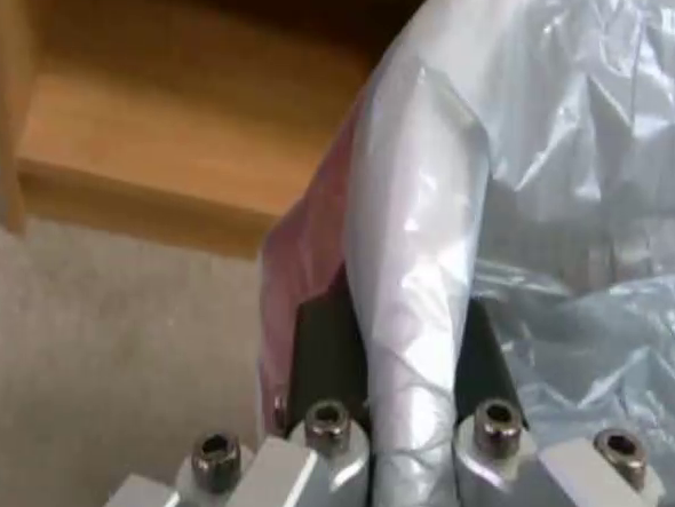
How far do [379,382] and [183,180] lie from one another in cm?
39.0

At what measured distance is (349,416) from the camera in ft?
0.336

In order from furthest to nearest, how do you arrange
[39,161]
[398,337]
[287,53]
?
[287,53] → [39,161] → [398,337]

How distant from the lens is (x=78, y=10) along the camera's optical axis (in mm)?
505

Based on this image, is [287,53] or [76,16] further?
[287,53]

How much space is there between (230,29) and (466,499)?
0.531m

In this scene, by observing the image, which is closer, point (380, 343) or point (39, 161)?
point (380, 343)

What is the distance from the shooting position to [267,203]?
48.0 cm

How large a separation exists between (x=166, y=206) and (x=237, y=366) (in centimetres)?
11.9

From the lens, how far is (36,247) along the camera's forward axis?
46.3cm

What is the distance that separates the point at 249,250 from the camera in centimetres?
51.9

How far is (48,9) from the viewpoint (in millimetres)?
470

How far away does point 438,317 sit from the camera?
0.102 metres

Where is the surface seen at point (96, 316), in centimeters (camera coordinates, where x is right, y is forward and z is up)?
(-19.7, 45.3, -3.9)

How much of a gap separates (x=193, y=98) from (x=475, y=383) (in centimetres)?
44.4

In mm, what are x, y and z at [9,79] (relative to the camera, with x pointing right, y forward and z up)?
(-227, 385, 91)

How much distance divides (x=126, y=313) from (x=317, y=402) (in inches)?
15.72

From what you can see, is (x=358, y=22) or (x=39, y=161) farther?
(x=358, y=22)

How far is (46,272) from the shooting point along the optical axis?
456 mm

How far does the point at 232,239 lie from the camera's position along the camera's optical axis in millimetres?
509

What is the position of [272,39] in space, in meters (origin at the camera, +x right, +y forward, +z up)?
(-0.067, 0.582, 0.165)

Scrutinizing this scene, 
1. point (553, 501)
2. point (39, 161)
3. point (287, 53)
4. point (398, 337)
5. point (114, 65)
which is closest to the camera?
point (553, 501)

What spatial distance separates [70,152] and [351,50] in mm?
309
